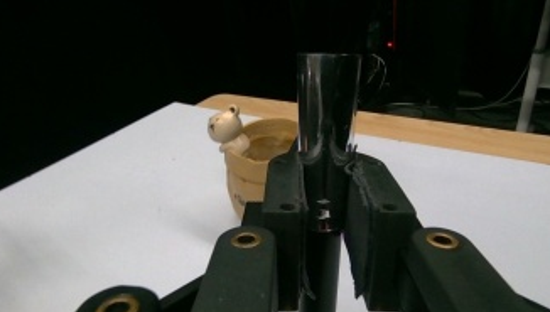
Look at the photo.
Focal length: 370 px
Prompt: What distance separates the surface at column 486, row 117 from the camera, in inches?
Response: About 68.4 inches.

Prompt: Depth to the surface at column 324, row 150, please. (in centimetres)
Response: About 8.1 centimetres.

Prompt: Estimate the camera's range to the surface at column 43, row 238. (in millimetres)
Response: About 358 millimetres.

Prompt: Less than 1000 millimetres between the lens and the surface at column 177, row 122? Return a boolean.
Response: True

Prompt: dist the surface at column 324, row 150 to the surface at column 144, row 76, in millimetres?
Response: About 1227 millimetres.

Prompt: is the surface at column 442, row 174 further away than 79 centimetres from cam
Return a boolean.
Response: False

